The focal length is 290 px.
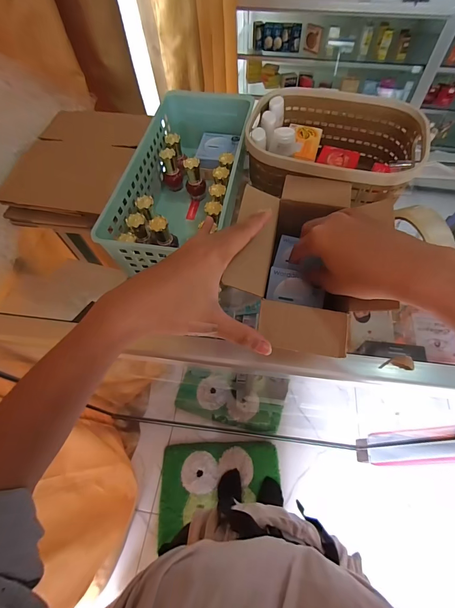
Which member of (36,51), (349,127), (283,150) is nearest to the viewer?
(283,150)

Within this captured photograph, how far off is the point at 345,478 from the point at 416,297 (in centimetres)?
122.0

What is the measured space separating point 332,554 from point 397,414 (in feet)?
3.303

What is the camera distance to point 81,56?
53.2cm

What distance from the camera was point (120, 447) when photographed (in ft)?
3.693

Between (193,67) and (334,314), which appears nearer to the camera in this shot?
(334,314)

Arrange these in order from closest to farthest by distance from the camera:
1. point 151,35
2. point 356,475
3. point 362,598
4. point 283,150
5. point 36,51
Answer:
1. point 362,598
2. point 283,150
3. point 36,51
4. point 151,35
5. point 356,475

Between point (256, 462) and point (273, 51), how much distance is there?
1857 mm

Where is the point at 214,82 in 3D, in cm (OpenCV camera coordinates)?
(-4.9, -84.2, 107.7)

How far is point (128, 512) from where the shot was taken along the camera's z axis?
104.8 cm

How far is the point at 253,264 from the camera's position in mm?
282

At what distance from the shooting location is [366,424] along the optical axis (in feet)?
4.024

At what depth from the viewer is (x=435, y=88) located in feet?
4.476

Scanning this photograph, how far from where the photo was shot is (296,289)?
1.065 feet

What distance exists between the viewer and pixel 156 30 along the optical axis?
0.780m

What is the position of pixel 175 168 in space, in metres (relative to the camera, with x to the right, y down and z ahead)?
(-0.076, -0.201, 0.426)

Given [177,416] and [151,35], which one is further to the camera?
[177,416]

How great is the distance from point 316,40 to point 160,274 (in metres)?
1.674

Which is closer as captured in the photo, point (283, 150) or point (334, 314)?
point (334, 314)

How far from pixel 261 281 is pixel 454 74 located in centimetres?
181.5

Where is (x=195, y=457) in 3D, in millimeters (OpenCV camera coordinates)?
(-124, 600, 1204)

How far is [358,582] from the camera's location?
24.5cm

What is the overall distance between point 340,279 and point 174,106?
386mm
